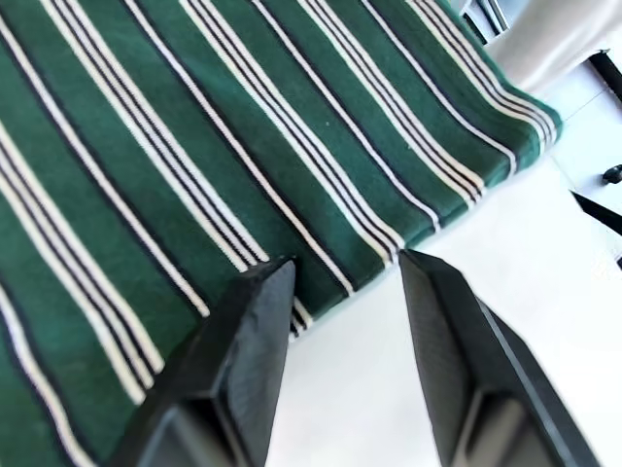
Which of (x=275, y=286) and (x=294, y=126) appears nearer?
(x=275, y=286)

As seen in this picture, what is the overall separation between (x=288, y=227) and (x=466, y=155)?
0.251ft

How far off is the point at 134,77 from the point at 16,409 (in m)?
0.120

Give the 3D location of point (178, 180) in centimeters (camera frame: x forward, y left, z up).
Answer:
(10.4, 5.1, 2.5)

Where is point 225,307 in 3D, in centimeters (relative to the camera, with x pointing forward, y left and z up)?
(6.6, 2.2, -1.3)

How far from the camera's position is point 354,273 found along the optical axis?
0.340 ft

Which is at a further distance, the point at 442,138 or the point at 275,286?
the point at 442,138

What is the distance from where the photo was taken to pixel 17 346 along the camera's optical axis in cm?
9.2

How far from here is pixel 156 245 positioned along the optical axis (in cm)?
10.0

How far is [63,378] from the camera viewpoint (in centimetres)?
9.3

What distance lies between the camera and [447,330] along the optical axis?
6.0cm

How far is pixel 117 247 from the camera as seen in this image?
99 millimetres

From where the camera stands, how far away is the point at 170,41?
0.377 feet

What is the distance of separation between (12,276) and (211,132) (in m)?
0.081

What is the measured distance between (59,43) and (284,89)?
8.6 centimetres

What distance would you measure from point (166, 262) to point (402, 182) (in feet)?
0.296

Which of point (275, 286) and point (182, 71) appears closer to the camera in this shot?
point (275, 286)

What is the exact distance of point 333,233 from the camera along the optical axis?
10.5 cm

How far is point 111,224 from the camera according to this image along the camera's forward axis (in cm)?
10.0

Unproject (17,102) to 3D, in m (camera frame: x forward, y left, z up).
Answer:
(0.103, 0.110, 0.053)

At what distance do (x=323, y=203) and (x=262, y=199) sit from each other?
22 millimetres
